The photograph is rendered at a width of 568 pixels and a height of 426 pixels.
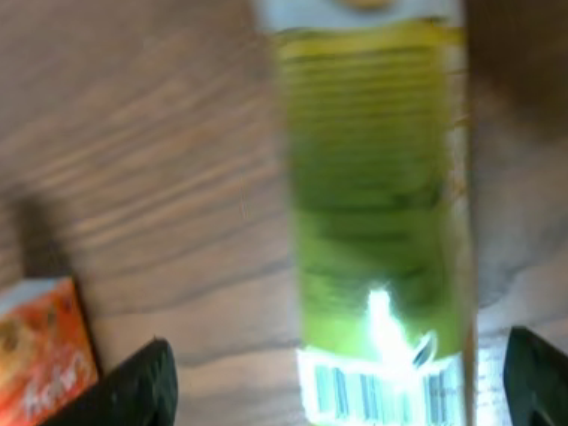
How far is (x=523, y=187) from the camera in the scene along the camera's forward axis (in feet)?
0.45

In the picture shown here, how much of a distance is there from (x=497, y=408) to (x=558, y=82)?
108 mm

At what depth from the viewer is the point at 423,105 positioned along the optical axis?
85 mm

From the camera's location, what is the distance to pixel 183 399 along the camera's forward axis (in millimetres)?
201

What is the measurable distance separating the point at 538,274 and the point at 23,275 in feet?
0.64

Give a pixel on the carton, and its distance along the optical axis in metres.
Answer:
(371, 201), 0.089 metres

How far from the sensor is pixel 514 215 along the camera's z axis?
0.14 meters

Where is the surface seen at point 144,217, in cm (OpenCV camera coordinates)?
(-5.0, 0.1, 18.2)

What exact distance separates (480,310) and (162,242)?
11.3 cm

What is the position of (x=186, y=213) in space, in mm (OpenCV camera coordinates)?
(-34, 0, 176)

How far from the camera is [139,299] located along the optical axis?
7.61 inches

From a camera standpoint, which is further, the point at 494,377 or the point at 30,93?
the point at 30,93

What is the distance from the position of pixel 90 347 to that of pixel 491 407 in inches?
6.19

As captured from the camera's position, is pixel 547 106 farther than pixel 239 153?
No

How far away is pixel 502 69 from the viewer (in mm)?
129

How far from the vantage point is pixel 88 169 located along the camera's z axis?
18.4cm

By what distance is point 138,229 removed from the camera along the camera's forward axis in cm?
18.5

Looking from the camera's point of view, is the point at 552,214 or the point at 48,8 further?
the point at 48,8
